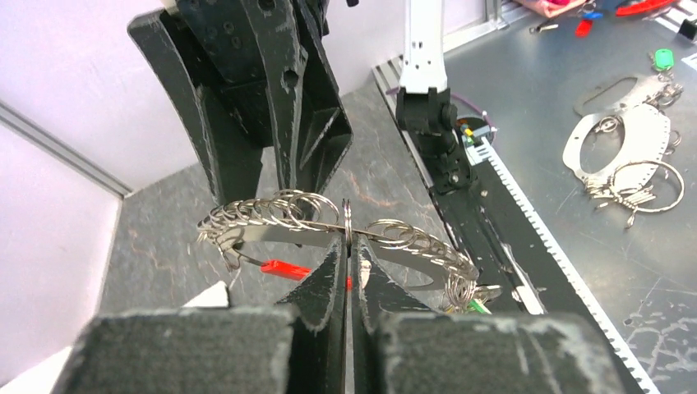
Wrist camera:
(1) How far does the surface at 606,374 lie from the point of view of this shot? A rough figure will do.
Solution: Approx. 30 mm.
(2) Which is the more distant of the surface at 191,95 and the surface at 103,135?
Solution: The surface at 103,135.
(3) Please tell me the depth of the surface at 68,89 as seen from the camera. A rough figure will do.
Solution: Approx. 718 mm.
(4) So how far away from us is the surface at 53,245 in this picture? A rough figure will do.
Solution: Approx. 717 mm.
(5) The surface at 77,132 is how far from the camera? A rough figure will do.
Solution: Approx. 791 mm.
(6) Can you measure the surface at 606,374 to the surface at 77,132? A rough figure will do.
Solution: Approx. 1010 mm.
